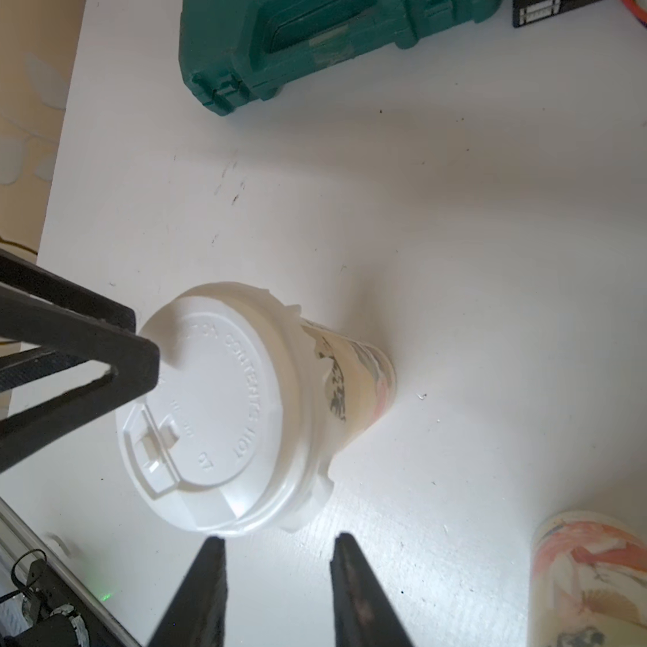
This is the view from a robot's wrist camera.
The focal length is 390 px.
What distance along the pointing axis separates the jaws from the green case at pixel (x=307, y=43)? Use cm. A rough figure will do.
Answer:
29 cm in the pointing direction.
Check the distance from my fingertips to the leak-proof paper at pixel (x=309, y=502). Use cm. A rough figure will do.
Answer:
5 cm away.
Which way is the green case at pixel (x=307, y=43) from the fingertips, left or right, and how far? Use cm. A rough figure will do.
Answer:
Roughly 2 cm right.
